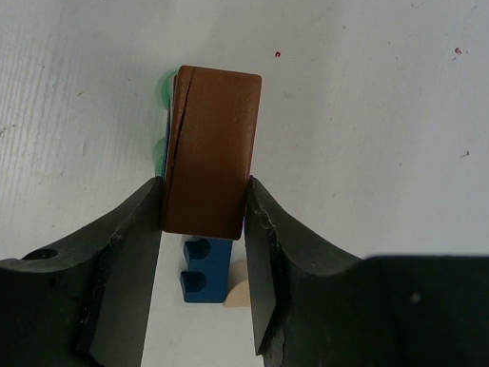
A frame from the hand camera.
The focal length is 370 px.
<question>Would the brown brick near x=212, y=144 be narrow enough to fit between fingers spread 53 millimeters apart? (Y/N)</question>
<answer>Y</answer>
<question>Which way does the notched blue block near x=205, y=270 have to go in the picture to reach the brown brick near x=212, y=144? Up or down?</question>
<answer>up</answer>
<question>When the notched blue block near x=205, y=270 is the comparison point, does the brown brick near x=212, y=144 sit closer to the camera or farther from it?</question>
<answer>closer</answer>
